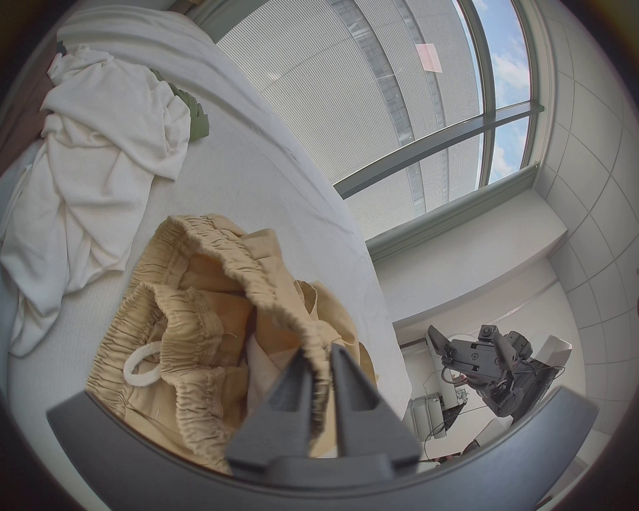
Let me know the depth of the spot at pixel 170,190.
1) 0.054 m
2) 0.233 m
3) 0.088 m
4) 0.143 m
4) 0.143 m
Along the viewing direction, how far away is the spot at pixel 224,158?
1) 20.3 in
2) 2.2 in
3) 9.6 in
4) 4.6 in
3) 9.6 in
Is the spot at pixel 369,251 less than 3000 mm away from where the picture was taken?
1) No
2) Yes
2) Yes
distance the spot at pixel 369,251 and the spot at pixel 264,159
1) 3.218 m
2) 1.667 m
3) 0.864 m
2) 1.667 m
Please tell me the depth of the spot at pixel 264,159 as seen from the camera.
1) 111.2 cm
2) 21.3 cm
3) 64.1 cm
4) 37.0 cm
4) 37.0 cm
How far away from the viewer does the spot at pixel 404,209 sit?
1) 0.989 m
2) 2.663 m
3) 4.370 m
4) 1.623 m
4) 1.623 m
